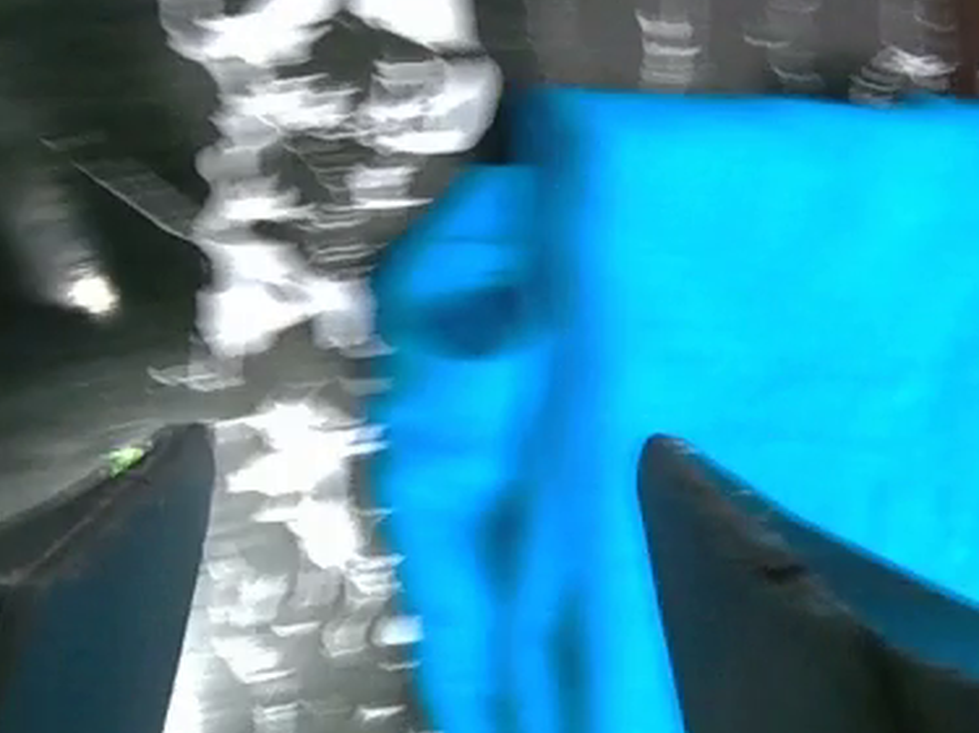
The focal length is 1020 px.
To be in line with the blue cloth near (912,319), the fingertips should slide 117 mm right.
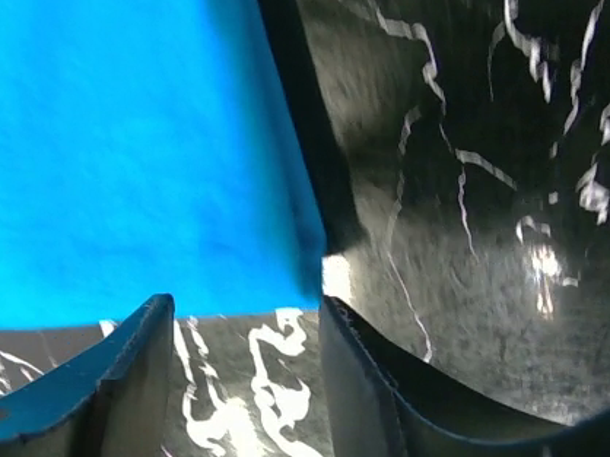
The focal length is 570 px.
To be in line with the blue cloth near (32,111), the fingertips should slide 71 mm left.
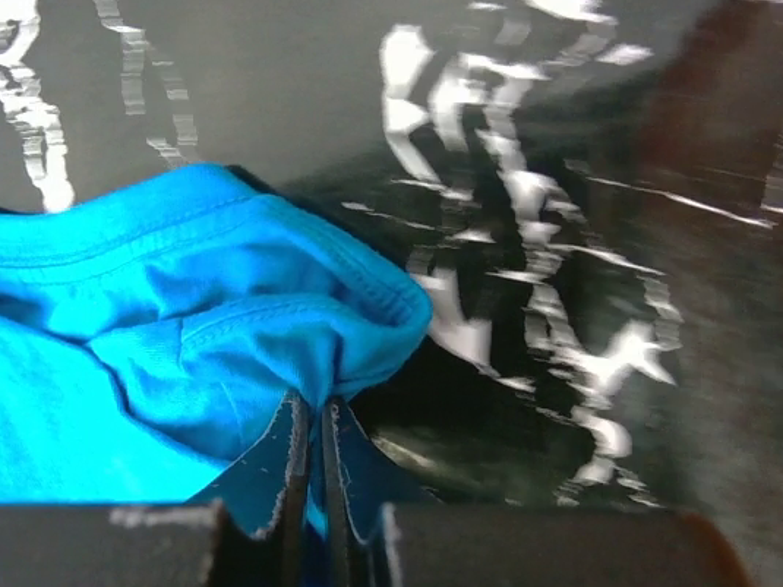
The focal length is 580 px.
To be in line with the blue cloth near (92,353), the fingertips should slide 64 mm left.
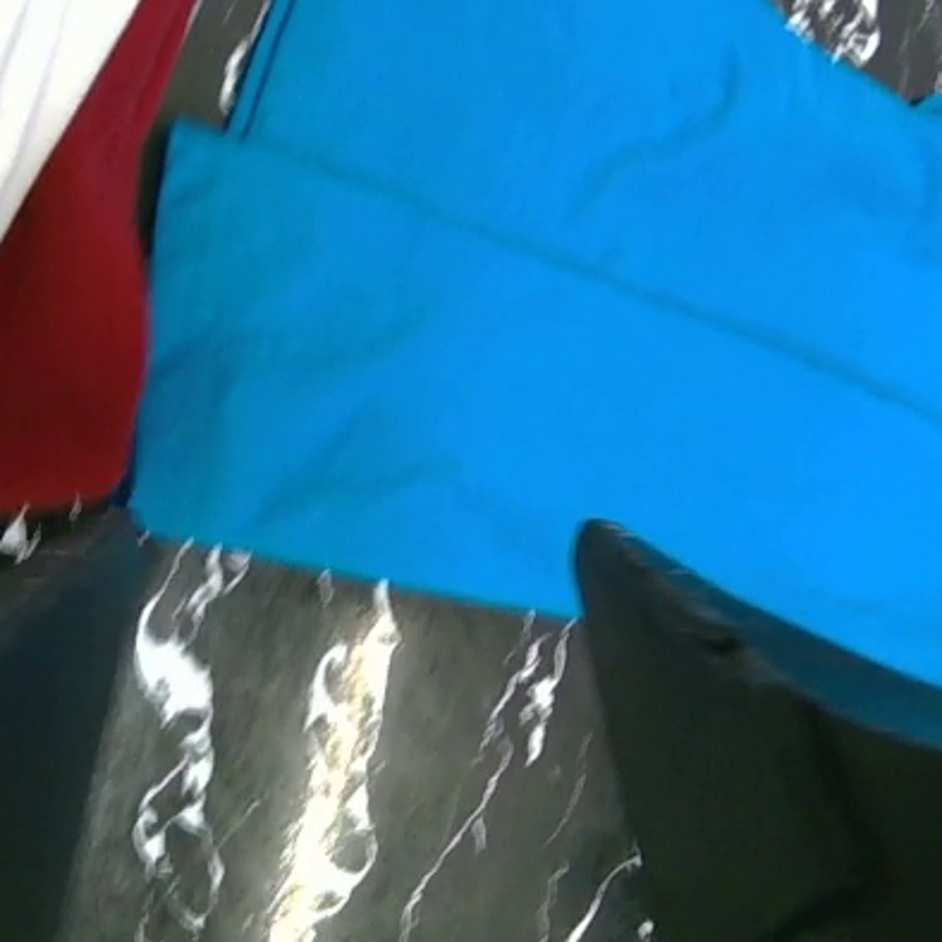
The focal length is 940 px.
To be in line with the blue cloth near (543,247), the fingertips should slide 57 mm right.
